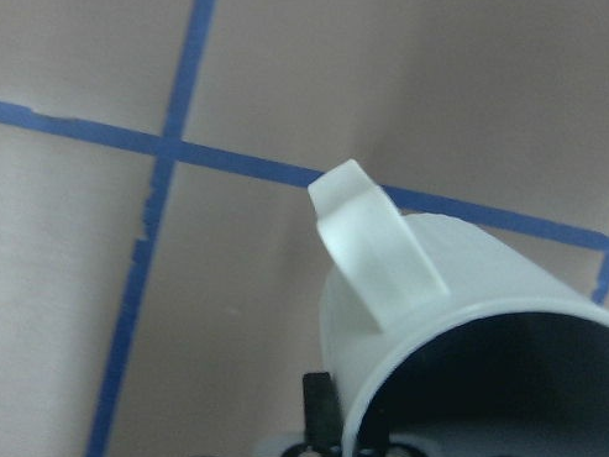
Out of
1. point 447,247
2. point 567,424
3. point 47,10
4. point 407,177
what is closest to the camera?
point 567,424

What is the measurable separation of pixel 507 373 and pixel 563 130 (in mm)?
151

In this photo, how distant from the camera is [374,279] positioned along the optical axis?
0.446 ft

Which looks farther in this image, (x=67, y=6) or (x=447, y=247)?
(x=67, y=6)

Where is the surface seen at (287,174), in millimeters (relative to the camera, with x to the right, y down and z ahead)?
(-8, -26, 279)

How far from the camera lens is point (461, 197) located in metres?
0.293

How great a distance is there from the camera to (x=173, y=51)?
0.261 m

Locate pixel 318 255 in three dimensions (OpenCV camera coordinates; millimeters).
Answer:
(7, 13, 288)

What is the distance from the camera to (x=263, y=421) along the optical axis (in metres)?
0.301

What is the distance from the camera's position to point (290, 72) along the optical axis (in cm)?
27.0

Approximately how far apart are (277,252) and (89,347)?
0.103 meters

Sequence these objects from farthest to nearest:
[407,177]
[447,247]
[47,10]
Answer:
[407,177] → [47,10] → [447,247]

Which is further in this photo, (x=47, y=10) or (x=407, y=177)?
(x=407, y=177)

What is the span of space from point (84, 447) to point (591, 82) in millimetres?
316

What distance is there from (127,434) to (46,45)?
7.60 inches

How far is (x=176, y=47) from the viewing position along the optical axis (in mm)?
261

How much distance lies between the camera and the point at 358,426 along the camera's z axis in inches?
5.07

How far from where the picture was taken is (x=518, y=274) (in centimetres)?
17.5

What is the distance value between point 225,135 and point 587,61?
0.608 ft

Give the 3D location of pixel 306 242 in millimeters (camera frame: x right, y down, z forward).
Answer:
(1, 7, 287)

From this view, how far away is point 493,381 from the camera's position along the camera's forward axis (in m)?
0.201

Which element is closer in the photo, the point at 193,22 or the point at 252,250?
the point at 193,22

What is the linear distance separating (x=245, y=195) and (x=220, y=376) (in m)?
0.093
